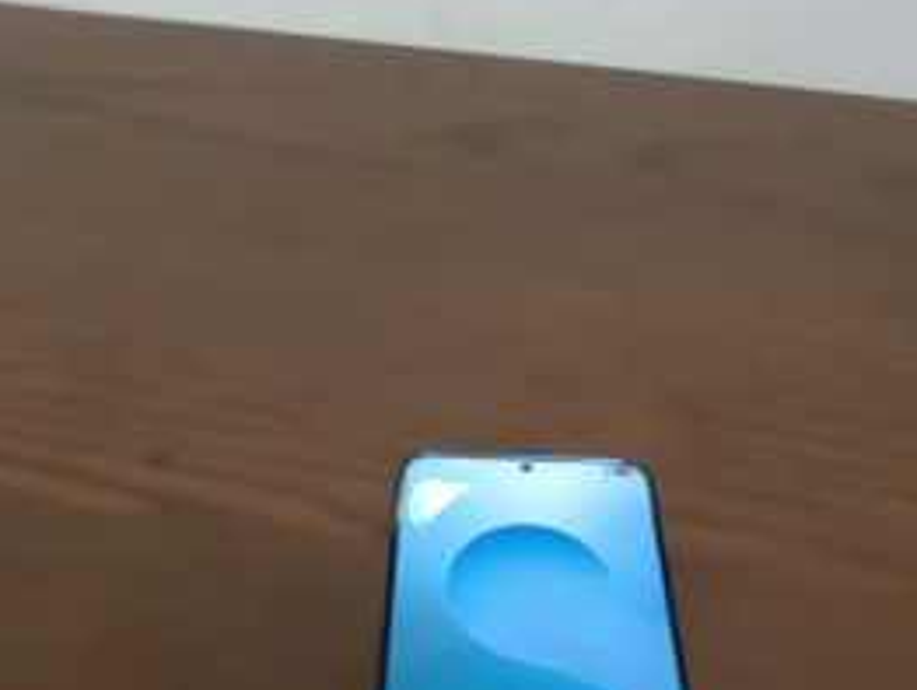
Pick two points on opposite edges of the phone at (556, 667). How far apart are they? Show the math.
True size ≈ 7.4 cm
Edge pixels: (383, 667), (680, 667)
Size in the image = 680 - 383 = 297 px
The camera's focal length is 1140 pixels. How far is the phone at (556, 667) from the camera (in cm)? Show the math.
Distance from the camera = focal length * true size / size in the image = 1140 * 7.4 / 297 = 28.4 cm
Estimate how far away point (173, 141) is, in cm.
50.9
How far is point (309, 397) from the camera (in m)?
0.371
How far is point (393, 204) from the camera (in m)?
0.480
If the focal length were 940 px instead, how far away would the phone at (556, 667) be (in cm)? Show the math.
Distance from the camera = focal length * true size / size in the image = 940 * 7.4 / 297 = 23.4 cm
